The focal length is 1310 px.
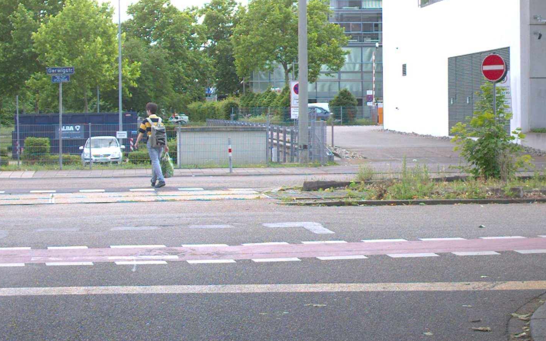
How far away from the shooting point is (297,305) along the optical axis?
10524 millimetres

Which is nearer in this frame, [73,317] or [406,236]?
[73,317]

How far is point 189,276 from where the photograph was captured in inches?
483

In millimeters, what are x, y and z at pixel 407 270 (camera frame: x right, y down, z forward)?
(1311, 969, 12746)

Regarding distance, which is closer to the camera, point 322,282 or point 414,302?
point 414,302

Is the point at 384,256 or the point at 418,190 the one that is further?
the point at 418,190

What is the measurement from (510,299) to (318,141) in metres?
27.9

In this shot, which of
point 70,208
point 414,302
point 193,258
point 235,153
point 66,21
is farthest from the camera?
point 66,21

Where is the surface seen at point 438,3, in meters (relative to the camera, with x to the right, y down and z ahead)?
(7.48, -7.46, 58.69)

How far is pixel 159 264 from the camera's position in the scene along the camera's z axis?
44.1ft

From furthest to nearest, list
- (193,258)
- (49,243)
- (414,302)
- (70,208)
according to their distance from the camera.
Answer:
1. (70,208)
2. (49,243)
3. (193,258)
4. (414,302)

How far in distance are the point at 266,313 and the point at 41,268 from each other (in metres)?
3.76

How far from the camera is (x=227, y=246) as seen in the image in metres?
15.0

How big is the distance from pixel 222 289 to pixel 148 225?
21.4ft

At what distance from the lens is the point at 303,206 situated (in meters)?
21.6

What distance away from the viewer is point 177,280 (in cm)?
1199

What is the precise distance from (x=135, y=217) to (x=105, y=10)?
189 ft

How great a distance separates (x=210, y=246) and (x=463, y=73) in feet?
135

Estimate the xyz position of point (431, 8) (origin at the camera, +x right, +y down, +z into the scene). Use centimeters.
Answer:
(733, -747, 6031)

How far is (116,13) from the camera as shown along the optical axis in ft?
249

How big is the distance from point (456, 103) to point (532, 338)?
156ft

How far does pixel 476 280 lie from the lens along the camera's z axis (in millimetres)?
12159

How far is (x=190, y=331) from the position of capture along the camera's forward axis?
30.3 feet
